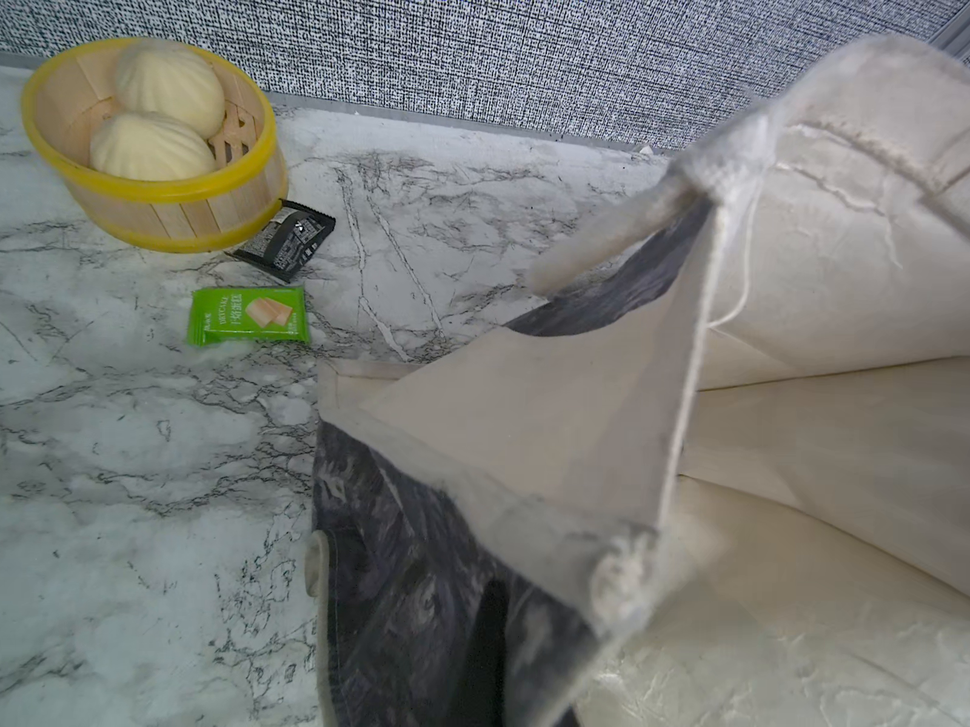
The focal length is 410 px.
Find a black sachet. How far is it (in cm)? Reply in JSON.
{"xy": [284, 243], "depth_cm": 34.5}
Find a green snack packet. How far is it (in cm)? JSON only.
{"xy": [248, 314], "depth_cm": 31.9}
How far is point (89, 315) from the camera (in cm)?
30.0
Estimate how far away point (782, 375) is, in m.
0.253
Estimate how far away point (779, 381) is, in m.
0.266
